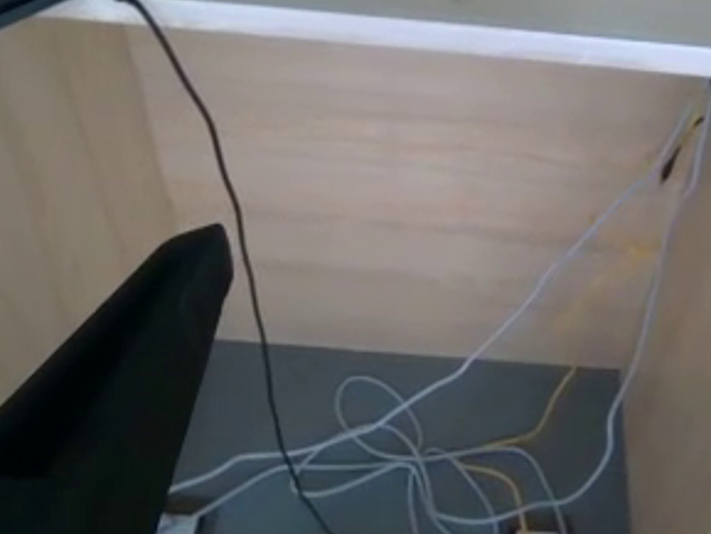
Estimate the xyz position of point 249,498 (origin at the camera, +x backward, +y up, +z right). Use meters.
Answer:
(-1.321, -0.367, -0.162)

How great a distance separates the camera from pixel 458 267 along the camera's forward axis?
50.17 inches

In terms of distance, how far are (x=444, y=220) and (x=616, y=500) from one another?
528 mm

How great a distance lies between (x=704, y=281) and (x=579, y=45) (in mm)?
642

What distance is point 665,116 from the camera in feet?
3.312

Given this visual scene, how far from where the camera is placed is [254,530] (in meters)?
1.288

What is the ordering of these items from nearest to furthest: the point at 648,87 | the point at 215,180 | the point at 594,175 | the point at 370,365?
the point at 648,87, the point at 594,175, the point at 215,180, the point at 370,365

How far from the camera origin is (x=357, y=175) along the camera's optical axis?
3.833ft

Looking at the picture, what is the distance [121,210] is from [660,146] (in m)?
0.707

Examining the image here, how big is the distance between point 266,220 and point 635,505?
2.347 feet

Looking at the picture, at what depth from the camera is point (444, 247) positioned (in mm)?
1246

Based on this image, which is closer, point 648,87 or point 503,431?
point 648,87

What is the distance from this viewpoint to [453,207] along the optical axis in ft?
3.895

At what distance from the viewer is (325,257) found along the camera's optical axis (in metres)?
1.306

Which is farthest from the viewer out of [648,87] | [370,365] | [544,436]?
[370,365]

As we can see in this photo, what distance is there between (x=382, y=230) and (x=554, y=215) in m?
0.260

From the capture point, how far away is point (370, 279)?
1.325m

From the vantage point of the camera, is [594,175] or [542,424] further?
[542,424]

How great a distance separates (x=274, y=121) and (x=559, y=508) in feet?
2.398

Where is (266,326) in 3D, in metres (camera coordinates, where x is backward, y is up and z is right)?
(-1.460, -0.104, -0.148)

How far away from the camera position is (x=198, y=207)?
4.151 ft

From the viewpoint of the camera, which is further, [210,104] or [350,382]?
[350,382]

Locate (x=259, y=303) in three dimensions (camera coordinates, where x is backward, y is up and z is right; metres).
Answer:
(-1.415, -0.063, -0.155)
